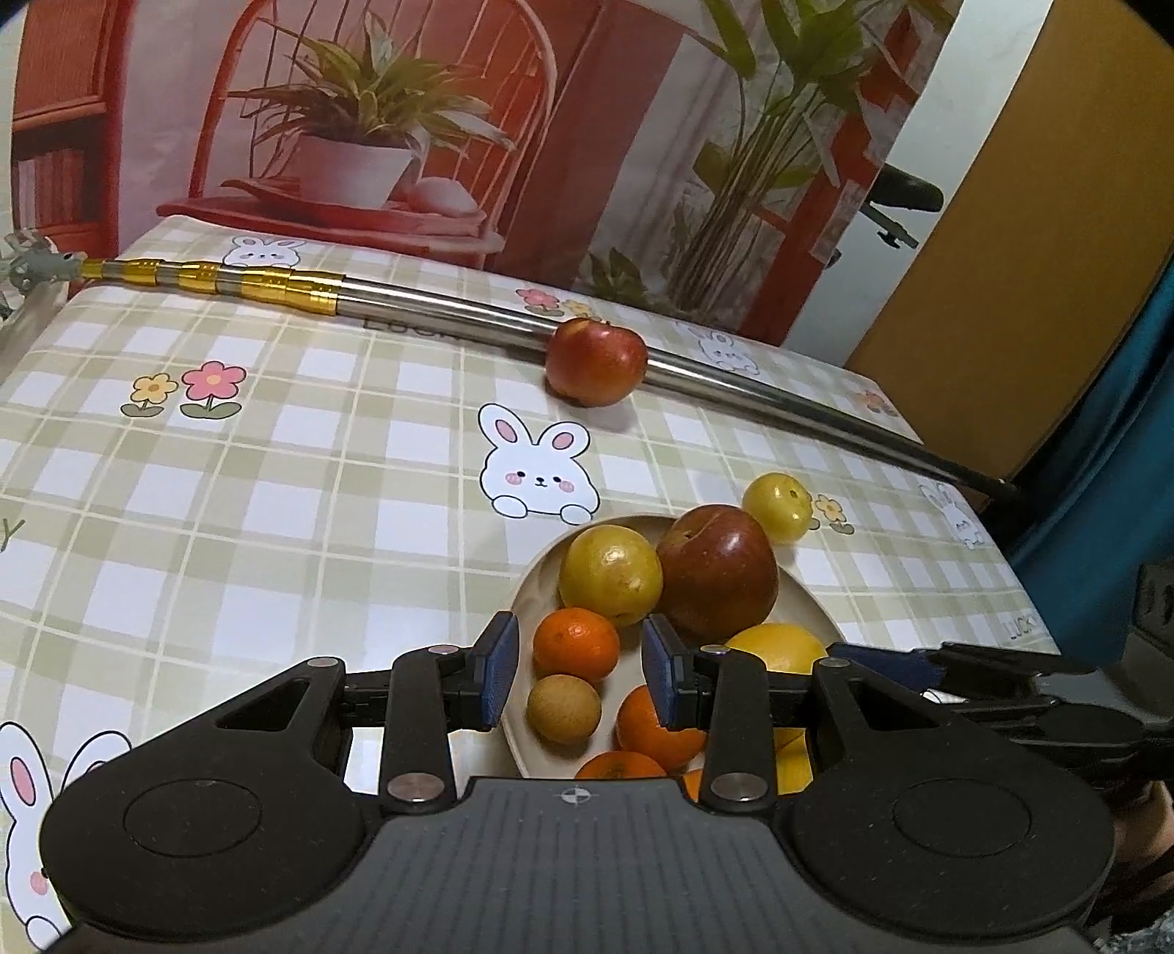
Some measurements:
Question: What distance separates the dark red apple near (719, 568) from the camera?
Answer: The camera is 236 mm from the dark red apple near (719, 568).

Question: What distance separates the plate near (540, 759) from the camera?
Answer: The camera is 193 mm from the plate near (540, 759).

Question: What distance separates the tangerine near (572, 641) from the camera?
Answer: The camera is 207 mm from the tangerine near (572, 641).

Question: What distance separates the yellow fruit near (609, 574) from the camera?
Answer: The camera is 227 mm from the yellow fruit near (609, 574).

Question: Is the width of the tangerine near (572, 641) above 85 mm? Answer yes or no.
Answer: no

